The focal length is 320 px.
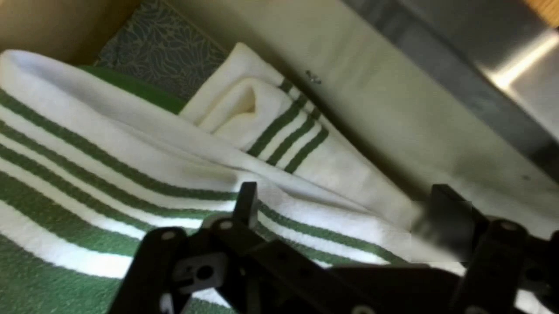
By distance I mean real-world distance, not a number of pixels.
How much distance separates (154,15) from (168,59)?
0.113ft

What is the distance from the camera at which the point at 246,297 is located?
0.099 m

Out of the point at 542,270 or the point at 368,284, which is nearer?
the point at 368,284

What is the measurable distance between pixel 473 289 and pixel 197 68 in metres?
0.230

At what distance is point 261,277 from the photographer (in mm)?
91

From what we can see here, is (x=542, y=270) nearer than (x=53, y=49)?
Yes

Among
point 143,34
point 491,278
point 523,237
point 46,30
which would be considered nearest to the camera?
point 491,278

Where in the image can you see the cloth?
(143,174)

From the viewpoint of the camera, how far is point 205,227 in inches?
4.62

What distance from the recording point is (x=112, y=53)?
245 millimetres

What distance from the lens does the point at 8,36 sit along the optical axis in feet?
0.546

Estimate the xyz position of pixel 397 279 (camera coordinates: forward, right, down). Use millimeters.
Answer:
(91, 33, 34)

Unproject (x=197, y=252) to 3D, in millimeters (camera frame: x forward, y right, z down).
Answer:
(110, -29, 32)

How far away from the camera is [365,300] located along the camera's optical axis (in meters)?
0.073

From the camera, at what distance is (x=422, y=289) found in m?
0.087

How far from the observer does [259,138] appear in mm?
173

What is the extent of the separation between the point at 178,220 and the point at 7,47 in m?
0.131

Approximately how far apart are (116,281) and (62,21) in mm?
154
